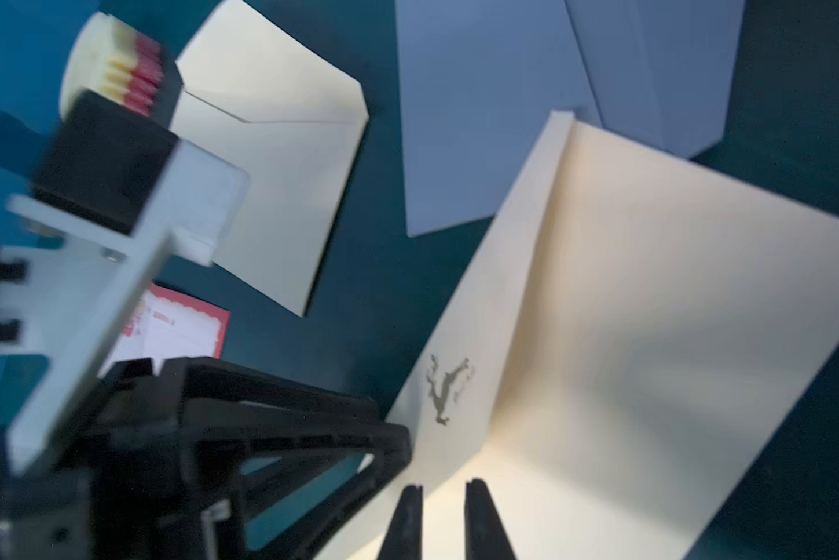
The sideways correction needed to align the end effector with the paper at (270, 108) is 4.4 in to the left.
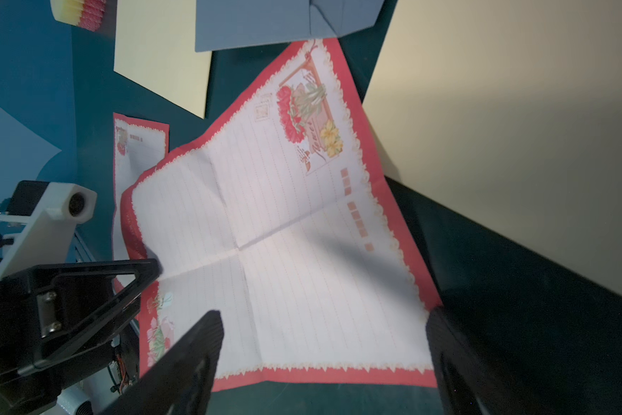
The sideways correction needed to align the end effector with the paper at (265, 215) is 1.3 in to the left.
